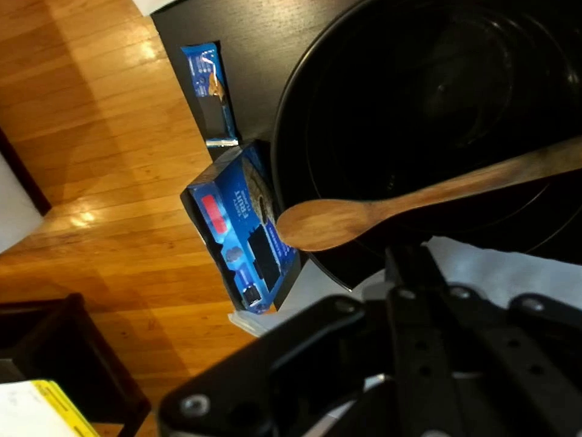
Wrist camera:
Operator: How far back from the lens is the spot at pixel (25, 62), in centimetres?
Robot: 157.9 centimetres
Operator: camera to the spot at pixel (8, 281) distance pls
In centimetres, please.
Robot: 226.8 centimetres
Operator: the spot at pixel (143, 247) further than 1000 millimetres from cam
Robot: yes
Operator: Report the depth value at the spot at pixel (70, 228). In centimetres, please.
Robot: 195.4 centimetres
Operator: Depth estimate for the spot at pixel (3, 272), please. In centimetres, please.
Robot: 223.7 centimetres
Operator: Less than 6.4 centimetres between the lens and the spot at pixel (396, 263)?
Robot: no
